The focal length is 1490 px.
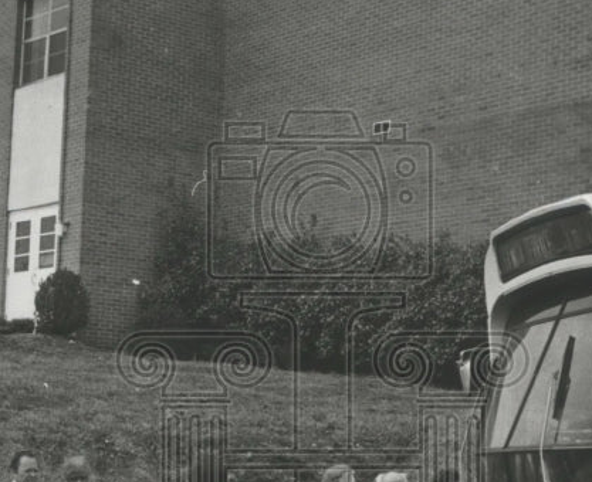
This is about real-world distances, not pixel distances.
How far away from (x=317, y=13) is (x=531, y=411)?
577 inches

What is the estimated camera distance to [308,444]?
16814mm

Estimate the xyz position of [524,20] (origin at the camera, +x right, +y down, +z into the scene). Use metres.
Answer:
(3.14, -3.04, 20.46)

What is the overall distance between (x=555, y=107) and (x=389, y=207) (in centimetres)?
285

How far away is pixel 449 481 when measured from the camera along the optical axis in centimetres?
1100

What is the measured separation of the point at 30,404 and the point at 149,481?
1947mm

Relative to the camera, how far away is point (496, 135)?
20.7m

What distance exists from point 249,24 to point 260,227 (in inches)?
145

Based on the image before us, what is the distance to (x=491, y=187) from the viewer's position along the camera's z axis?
20564 mm

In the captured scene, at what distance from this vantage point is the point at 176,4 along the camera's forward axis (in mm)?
22878

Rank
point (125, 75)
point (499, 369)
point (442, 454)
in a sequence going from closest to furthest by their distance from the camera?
point (499, 369), point (442, 454), point (125, 75)

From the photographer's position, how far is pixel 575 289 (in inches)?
342

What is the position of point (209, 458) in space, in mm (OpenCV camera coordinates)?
(-949, 2390, 16380)

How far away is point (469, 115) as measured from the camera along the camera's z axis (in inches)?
827

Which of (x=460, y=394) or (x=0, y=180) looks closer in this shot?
(x=460, y=394)

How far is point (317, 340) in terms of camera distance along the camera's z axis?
19.0 meters

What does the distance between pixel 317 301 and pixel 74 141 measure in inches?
196

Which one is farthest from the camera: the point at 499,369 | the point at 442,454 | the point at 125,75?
the point at 125,75

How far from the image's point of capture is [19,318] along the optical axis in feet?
70.8

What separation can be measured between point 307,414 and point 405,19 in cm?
701

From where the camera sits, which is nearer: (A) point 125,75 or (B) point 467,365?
(B) point 467,365

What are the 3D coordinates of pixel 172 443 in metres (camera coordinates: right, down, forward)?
(-1.37, 2.25, 16.59)
